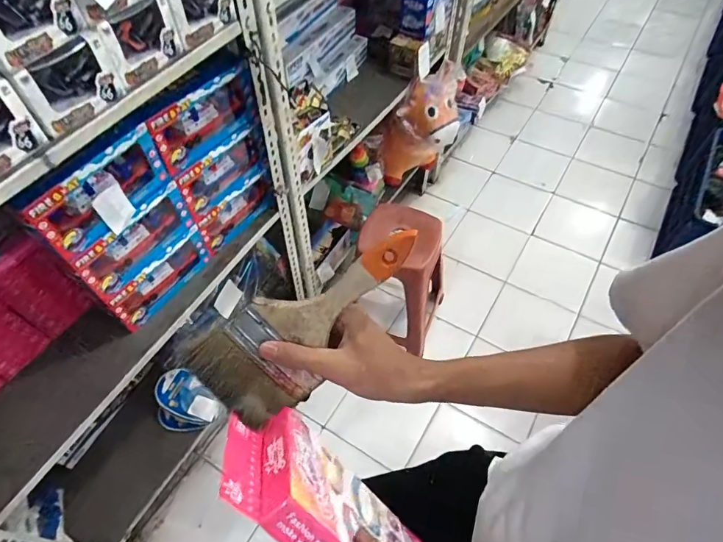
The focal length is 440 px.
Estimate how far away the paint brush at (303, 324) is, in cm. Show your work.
Opposite edges: (192, 373), (416, 231)
Actual span across the view ≈ 21.8 cm
Span in pixels = √((416 − 192)² + (373 − 231)²) = 265 px
Depth = focal length × actual span / span in pixels = 440 × 21.8 / 265 = 36.2 cm
